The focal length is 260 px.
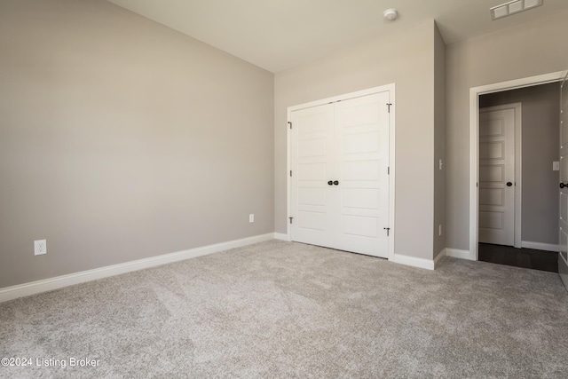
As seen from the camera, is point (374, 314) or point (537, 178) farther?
point (537, 178)

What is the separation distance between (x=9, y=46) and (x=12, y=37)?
0.27ft

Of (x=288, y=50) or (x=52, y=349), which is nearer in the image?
(x=52, y=349)

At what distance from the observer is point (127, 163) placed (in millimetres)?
2756

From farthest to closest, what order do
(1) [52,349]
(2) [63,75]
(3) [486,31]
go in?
(3) [486,31] → (2) [63,75] → (1) [52,349]

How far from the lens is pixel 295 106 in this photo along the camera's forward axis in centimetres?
412

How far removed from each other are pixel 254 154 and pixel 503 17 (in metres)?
3.34

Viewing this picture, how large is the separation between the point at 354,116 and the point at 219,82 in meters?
1.88

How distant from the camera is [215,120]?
355 centimetres

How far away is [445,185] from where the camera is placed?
3369 mm

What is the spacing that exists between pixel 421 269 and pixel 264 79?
3472 millimetres

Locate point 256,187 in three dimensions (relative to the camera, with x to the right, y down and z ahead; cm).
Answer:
(-42, -3, 414)

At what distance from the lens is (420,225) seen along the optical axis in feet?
9.78

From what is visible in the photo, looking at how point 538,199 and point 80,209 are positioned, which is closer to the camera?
point 80,209

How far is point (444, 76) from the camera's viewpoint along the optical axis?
3.33 m

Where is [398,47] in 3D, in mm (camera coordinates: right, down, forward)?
(1350, -1668, 3102)

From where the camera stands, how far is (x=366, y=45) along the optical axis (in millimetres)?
3357

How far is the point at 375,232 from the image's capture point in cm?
333

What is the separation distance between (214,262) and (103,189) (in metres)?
1.39

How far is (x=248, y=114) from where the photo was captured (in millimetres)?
3986

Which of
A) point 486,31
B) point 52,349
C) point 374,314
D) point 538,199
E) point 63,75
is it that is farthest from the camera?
point 538,199

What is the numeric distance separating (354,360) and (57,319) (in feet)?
6.49

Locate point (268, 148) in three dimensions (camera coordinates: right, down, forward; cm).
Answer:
(-25, -67, 432)
